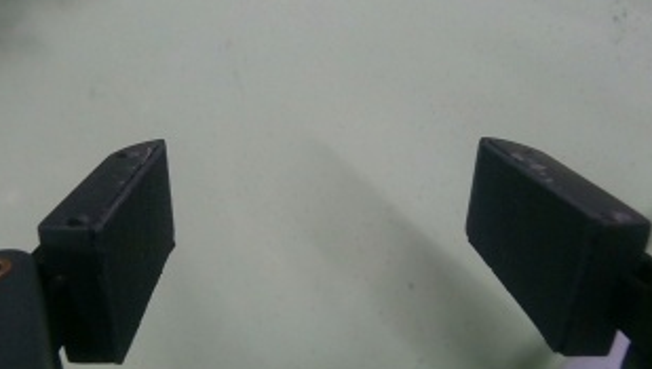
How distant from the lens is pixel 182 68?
0.668 ft

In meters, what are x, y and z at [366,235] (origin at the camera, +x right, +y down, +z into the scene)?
(0.012, 0.016, 0.145)

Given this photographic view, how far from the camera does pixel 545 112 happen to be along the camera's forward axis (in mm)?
151

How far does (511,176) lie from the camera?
90mm

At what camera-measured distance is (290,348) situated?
0.13m

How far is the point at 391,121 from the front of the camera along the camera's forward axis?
16.3 cm

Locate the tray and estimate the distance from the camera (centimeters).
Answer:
(317,62), 18.5 centimeters

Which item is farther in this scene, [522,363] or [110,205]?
[522,363]

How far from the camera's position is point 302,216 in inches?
6.05

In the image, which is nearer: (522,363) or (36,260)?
(36,260)

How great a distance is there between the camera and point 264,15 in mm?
207

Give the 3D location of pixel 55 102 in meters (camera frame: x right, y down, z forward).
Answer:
(-0.134, -0.041, 0.215)

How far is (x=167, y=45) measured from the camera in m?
0.21

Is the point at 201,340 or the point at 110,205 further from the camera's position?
the point at 201,340

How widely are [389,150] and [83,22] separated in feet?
0.64

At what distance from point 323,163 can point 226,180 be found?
3.7 centimetres
